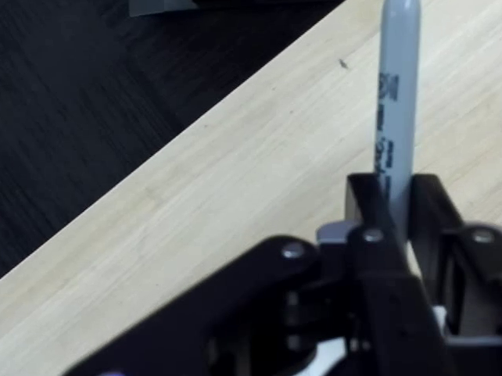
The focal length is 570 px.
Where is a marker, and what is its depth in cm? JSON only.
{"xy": [402, 5], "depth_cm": 16.4}
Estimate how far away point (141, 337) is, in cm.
9.4
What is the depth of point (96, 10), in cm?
125.1
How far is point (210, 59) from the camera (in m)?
1.22
